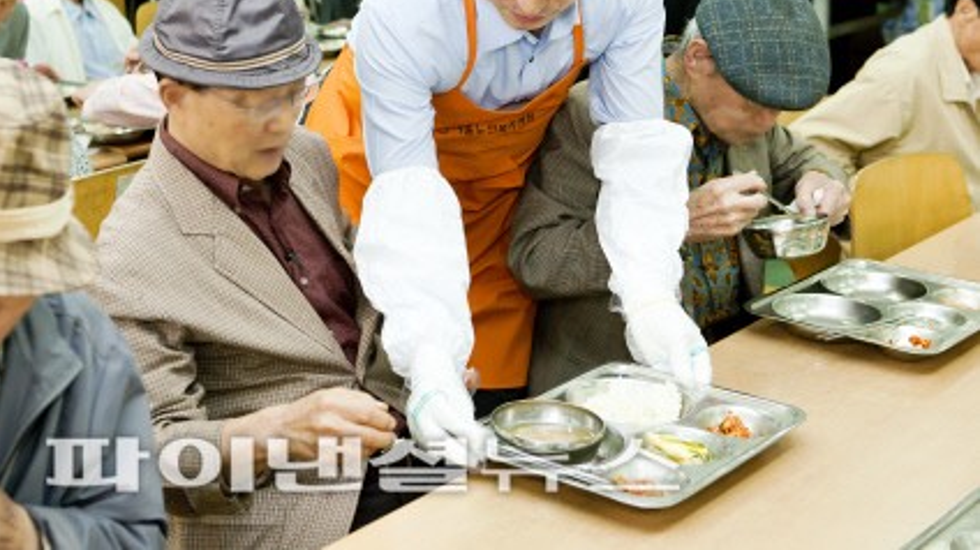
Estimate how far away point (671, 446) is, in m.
2.059
